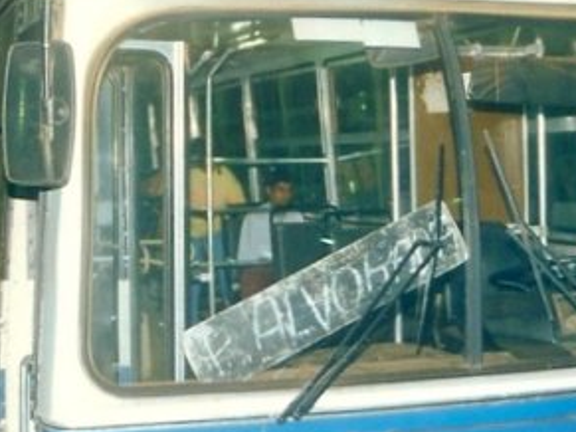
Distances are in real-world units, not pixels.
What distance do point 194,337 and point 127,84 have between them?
0.81 m

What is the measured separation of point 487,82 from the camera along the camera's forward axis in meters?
3.47

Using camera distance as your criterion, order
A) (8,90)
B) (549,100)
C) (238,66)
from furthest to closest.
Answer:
(238,66), (549,100), (8,90)

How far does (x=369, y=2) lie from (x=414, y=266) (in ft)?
2.78

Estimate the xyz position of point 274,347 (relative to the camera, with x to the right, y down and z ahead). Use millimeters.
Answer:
(-44, 410, 3318)

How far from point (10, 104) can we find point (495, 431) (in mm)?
1719

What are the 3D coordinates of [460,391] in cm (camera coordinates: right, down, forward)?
(52, 53, 327)

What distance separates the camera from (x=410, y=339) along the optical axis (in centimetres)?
388

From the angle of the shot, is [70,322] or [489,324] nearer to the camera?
[70,322]

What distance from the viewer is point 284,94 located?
16.1 feet

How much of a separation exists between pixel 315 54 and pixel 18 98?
1.79 metres

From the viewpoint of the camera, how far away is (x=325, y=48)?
431 cm

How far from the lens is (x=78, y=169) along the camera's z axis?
3012mm

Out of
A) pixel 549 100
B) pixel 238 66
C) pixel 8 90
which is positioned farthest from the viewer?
pixel 238 66

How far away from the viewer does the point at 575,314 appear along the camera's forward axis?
3.63 metres

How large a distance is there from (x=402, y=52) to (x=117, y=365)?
4.35ft

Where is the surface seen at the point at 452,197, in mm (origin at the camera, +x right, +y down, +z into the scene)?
(540, -61, 3570)

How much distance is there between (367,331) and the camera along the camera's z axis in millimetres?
3097

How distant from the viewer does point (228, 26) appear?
3303 mm

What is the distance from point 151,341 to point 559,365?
129 centimetres

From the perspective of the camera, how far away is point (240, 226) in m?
4.77

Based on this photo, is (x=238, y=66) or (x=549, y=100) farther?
(x=238, y=66)
